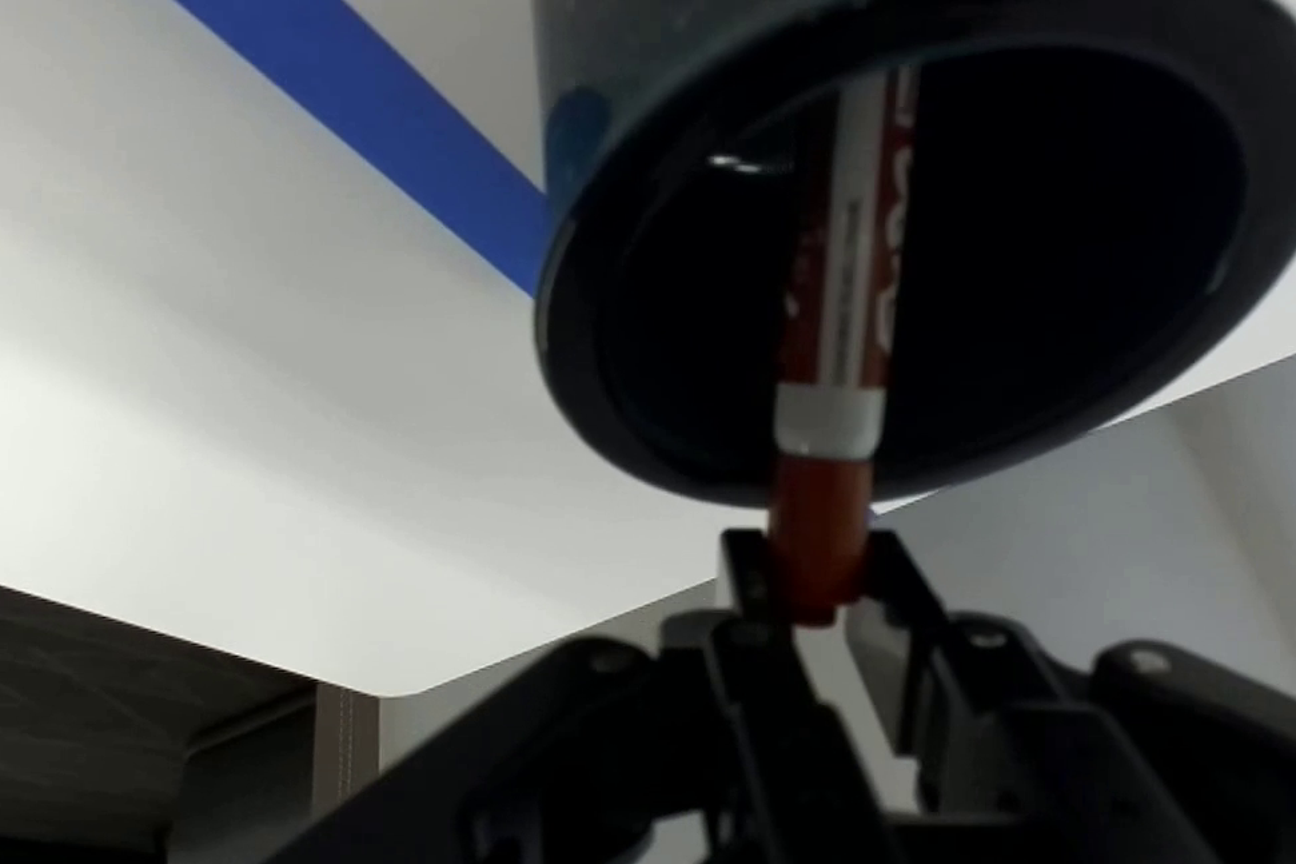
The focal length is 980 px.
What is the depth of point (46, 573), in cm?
33.4
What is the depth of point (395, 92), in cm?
19.5
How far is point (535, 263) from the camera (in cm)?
23.8
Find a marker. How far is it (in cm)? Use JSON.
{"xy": [842, 339], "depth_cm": 14.6}
